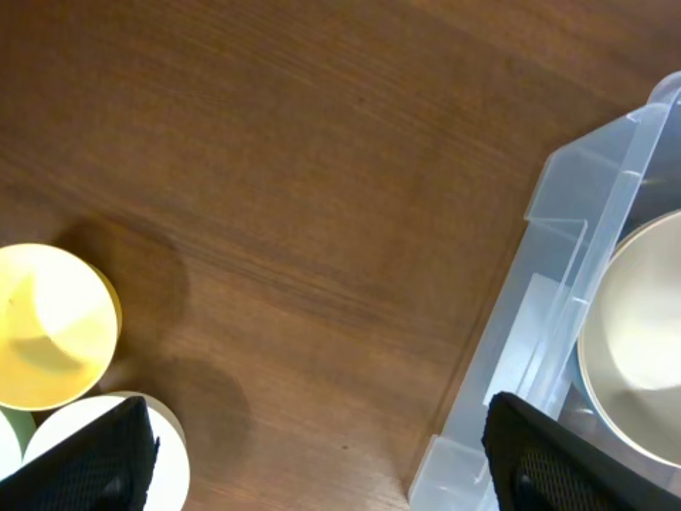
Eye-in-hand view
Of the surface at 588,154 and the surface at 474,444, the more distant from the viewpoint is the surface at 474,444.
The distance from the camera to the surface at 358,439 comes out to 40.0 centimeters.
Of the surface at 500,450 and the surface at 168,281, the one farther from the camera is the surface at 168,281.
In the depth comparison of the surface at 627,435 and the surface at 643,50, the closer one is the surface at 627,435.
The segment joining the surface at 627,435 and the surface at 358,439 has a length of 21.3 centimeters.
